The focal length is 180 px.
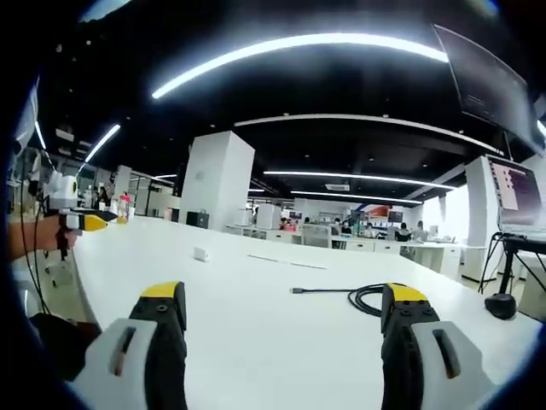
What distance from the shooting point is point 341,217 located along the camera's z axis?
5.448m

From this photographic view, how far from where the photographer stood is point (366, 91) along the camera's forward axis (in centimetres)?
202.6

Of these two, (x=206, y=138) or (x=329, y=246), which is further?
(x=206, y=138)

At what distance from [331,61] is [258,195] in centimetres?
445.5

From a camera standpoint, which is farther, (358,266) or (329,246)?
(329,246)

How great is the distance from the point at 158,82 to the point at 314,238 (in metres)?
3.376

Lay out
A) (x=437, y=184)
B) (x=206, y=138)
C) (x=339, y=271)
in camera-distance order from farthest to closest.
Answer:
(x=437, y=184), (x=206, y=138), (x=339, y=271)

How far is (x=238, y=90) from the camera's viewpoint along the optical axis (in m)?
2.329

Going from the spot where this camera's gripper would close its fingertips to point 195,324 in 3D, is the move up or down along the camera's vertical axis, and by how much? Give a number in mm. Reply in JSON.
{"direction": "down", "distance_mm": 89}

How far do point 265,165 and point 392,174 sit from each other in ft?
12.695

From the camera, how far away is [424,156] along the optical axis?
126.52 inches

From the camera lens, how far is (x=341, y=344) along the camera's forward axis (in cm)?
16.1

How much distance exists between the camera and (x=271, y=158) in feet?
15.870

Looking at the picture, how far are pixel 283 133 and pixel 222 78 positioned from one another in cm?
183.8

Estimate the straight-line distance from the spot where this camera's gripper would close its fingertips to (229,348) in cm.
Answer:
11.5

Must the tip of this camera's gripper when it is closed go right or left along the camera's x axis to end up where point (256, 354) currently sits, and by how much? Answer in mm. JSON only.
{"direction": "left", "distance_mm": 39}

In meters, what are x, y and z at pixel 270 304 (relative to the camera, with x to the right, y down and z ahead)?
(-0.023, 0.163, 0.272)

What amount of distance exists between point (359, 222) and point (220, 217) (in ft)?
14.217

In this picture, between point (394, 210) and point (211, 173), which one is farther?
point (394, 210)

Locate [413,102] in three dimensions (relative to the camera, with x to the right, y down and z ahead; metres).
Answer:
(2.004, -1.632, 1.866)

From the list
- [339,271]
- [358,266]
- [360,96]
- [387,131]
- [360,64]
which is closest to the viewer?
[339,271]

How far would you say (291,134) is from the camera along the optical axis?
358.4 centimetres

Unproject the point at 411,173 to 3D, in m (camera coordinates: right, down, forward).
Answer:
(3.715, -0.985, 4.190)

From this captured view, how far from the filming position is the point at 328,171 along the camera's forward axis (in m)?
5.090

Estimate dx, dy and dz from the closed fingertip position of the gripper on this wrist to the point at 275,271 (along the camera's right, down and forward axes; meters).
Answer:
(-0.033, 0.126, 0.364)

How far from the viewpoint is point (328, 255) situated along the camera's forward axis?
854 millimetres

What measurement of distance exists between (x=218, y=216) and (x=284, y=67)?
2.730m
